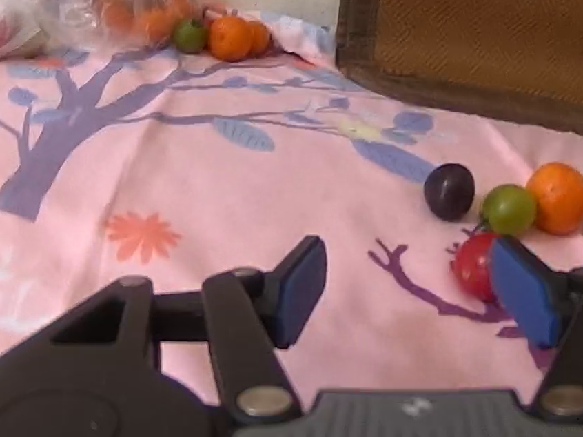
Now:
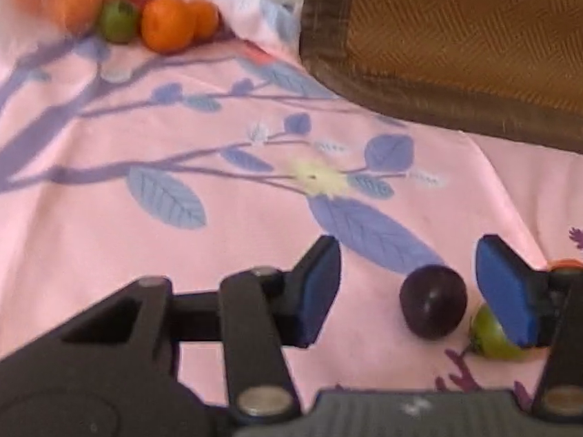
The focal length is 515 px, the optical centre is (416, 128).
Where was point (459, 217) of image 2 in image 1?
[472, 158]
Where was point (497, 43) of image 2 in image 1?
[500, 51]
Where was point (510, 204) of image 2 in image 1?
[513, 151]
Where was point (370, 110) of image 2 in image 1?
[397, 99]
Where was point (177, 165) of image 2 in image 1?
[250, 118]
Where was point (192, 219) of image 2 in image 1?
[264, 146]
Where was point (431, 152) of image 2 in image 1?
[448, 123]
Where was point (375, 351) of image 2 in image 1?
[406, 223]
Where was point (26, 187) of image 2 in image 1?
[135, 121]
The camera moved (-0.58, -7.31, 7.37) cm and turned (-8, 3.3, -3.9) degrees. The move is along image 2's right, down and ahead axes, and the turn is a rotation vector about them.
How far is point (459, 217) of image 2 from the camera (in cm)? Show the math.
In image 1: (472, 158)
Lens distortion: small
Corrected for the turn = (472, 158) rotated by (8, -3.3, 3.9) degrees = (442, 89)
Parallax in y = 89 - 217 = -128 px
Pixels from centre = 89 - 128 = -39 px
Depth = (focal length * move down - pixels from centre * move ahead) / parallax = (515 * (-7.31) - (-39) * 7.37) / (-128) = (-3764.65 - (-287.43)) / (-128) = -3477.22 / (-128) = 27.2 cm
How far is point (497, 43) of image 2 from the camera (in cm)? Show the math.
In image 1: (500, 51)
Lens distortion: small
Corrected for the turn = (500, 51) rotated by (8, -3.3, 3.9) degrees = (479, -18)
Parallax in y = -18 - 43 = -61 px
Pixels from centre = -18 - 128 = -146 px
Depth = (focal length * move down - pixels from centre * move ahead) / parallax = (515 * (-7.31) - (-146) * 7.37) / (-61) = (-3764.65 - (-1076.02)) / (-61) = -2688.63 / (-61) = 44.1 cm
